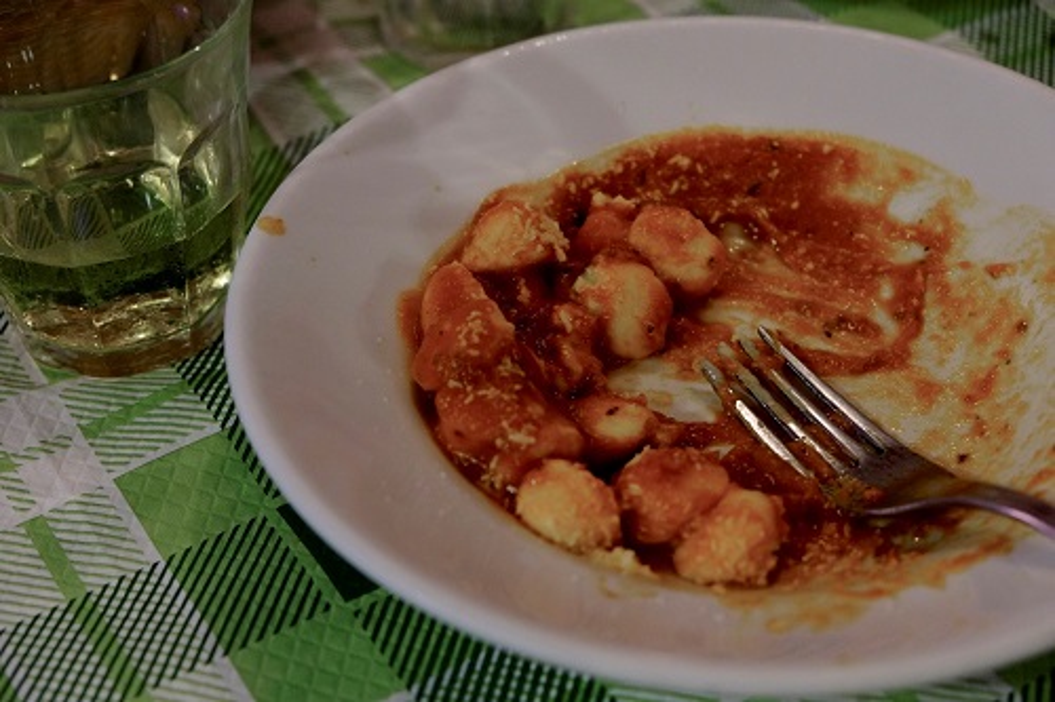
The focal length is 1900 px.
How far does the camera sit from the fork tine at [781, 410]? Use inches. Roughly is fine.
Around 20 inches.
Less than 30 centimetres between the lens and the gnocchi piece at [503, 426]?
Nope.
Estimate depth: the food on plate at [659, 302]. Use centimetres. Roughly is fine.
It's roughly 52 centimetres from the lens.
